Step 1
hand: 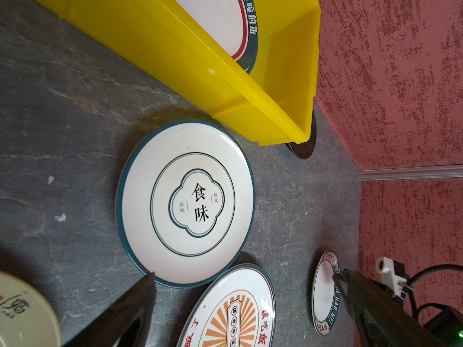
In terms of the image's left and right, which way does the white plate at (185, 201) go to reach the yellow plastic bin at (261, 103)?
right
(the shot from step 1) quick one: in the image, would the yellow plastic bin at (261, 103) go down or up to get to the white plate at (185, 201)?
down
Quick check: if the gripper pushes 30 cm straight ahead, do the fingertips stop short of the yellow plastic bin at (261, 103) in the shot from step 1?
no
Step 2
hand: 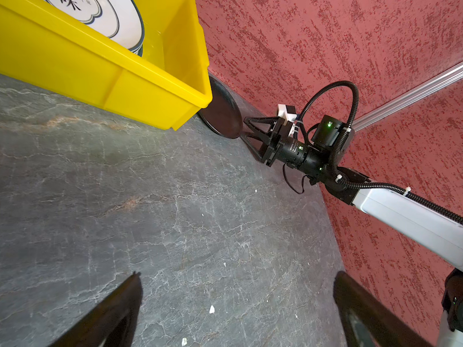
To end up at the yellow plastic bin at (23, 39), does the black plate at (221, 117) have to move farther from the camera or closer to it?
closer
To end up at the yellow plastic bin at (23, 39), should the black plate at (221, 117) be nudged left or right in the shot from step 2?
left
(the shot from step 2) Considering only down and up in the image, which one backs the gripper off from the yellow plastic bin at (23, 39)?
down
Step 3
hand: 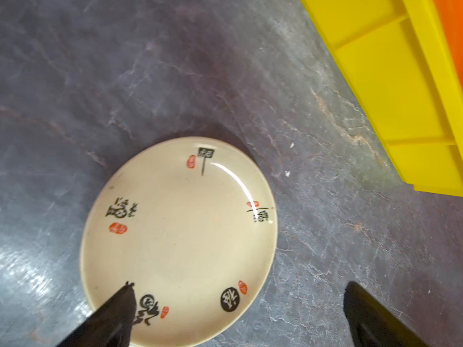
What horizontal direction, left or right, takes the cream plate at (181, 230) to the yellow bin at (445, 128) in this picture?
right
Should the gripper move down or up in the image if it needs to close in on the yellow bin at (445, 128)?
up
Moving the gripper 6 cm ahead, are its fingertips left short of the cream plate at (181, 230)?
yes
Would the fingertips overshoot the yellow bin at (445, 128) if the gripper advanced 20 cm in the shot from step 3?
yes
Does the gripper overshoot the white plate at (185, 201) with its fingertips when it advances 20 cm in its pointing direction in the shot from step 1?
yes
